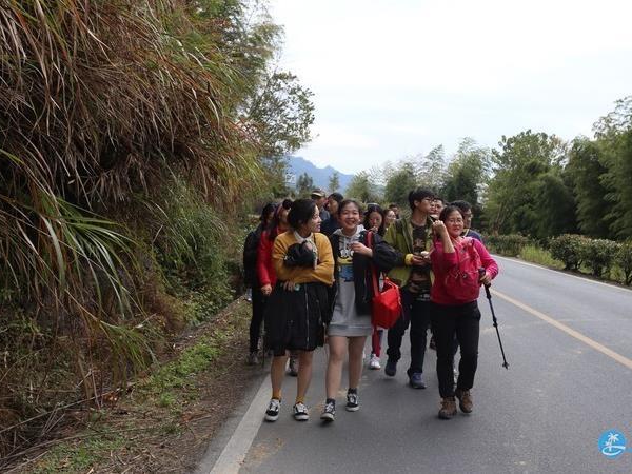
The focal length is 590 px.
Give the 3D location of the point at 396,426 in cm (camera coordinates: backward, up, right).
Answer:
(-445, -143, 61)

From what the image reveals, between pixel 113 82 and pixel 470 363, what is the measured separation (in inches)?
128

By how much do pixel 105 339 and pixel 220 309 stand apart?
5.93m

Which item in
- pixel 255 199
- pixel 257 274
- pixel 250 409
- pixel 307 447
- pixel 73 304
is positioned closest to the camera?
pixel 73 304

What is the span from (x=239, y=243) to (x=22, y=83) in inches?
315

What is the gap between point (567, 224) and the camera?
34.4 m

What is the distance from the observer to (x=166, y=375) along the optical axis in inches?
219

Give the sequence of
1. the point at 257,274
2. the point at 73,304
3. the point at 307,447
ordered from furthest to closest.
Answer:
1. the point at 257,274
2. the point at 307,447
3. the point at 73,304

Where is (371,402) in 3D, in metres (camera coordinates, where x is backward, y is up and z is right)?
(-5.02, -1.41, 0.47)

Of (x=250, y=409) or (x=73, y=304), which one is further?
(x=250, y=409)

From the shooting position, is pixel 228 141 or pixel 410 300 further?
pixel 410 300

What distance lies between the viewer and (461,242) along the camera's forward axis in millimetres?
4587

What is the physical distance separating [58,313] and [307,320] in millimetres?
1842

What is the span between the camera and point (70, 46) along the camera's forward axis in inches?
135

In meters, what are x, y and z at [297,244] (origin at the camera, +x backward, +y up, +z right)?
(-4.41, -0.06, -0.14)

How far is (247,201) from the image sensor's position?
7025 mm

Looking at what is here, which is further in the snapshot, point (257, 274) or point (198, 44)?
point (257, 274)

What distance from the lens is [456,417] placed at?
4612 millimetres

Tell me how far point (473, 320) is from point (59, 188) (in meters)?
3.15

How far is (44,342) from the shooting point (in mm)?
4500

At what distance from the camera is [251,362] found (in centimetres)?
628

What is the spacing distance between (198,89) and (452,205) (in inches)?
90.1

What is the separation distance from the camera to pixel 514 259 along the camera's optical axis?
26.2m
